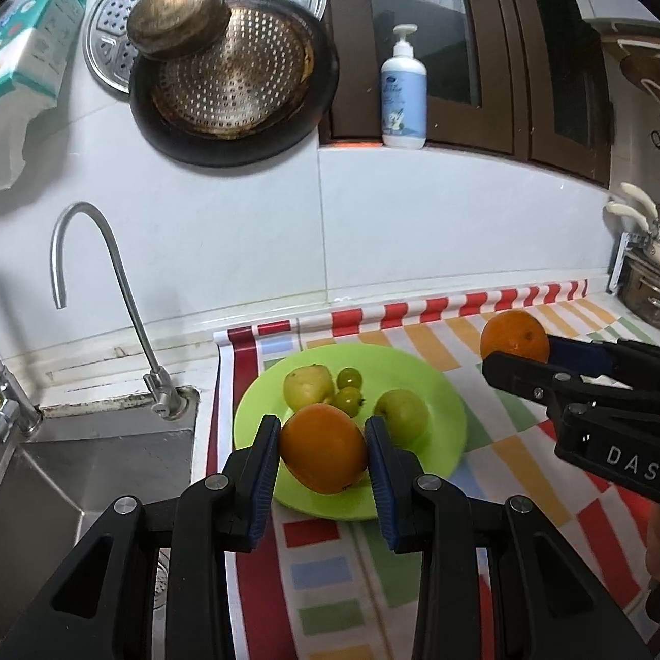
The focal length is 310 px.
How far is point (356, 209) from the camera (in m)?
0.361
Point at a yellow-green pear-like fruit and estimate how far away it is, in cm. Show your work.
Pixel: (308, 387)
Endpoints: (282, 393), (332, 380)
Span in pixels = √((332 − 282)² + (393 − 380)²) = 52 px
True span ≈ 4.9 cm
Depth = focal length × true span / span in pixels = 310 × 4.9 / 52 = 29.2 cm
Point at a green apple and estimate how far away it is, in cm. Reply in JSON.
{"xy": [402, 417], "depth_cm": 24.7}
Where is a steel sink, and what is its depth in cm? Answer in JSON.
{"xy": [72, 472], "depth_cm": 26.6}
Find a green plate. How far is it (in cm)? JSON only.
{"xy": [448, 406], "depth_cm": 28.6}
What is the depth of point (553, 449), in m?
0.239
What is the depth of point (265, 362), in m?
0.394
